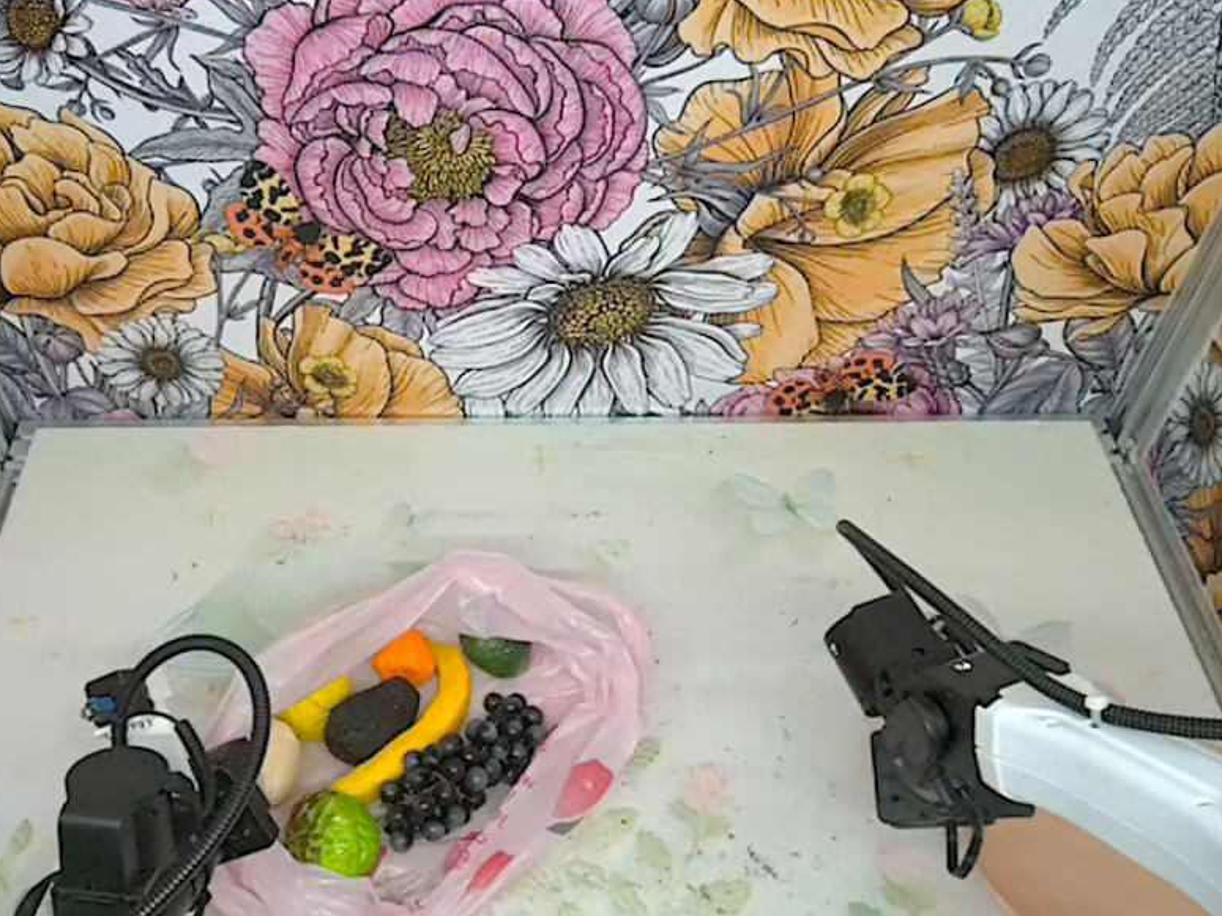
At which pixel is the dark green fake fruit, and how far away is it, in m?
(505, 658), 1.011 m
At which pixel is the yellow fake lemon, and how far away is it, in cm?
(308, 718), 96.4 cm
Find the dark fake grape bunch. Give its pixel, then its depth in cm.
(435, 790), 93.0 cm
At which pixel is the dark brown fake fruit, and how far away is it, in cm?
(366, 719), 96.5 cm
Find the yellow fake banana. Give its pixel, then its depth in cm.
(456, 678), 101.2 cm
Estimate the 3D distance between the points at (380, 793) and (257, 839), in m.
0.169
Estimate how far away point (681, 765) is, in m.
0.991
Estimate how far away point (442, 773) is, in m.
0.932
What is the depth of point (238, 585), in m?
1.118
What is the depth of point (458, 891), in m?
0.854
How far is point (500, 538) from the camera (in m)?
1.147
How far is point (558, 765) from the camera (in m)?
0.926
